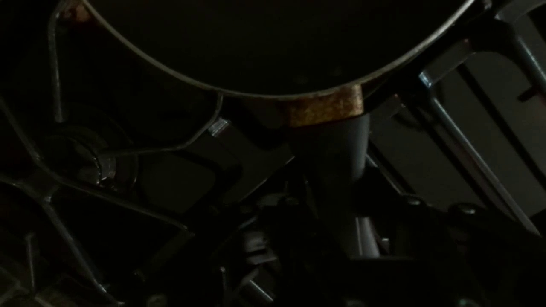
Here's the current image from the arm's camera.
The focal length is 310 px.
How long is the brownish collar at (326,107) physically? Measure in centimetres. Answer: Best guess, 3.7cm.
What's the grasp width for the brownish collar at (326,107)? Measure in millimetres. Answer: Looks like 12mm.
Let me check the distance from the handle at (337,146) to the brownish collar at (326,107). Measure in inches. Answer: It comes to 0.8in.
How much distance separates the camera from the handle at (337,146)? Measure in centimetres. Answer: Looks like 15.2cm.
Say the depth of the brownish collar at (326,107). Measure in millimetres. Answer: Its depth is about 149mm.
